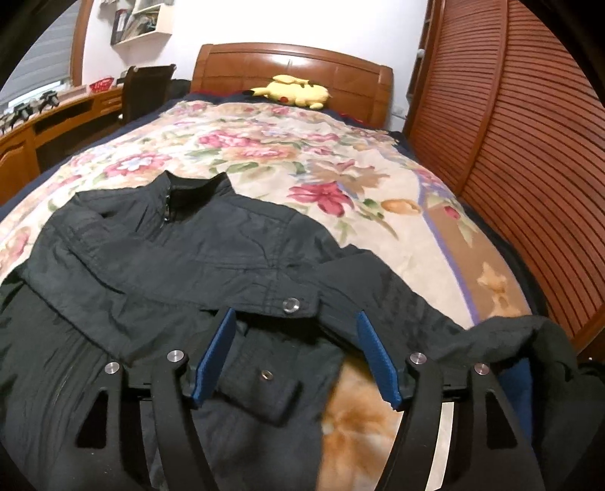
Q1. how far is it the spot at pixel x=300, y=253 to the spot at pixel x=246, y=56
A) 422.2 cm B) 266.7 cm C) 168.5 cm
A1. C) 168.5 cm

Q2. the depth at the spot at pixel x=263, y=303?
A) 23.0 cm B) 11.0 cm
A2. A) 23.0 cm

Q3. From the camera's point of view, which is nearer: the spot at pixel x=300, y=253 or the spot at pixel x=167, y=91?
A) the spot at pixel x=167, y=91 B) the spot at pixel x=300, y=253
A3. B) the spot at pixel x=300, y=253

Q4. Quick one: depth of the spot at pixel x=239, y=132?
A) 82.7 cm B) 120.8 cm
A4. A) 82.7 cm

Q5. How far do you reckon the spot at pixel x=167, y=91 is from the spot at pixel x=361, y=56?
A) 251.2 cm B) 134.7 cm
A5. B) 134.7 cm

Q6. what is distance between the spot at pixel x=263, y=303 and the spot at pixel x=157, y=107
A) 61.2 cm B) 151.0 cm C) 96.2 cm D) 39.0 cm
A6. B) 151.0 cm

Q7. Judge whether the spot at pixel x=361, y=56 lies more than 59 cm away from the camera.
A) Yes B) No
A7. A) Yes

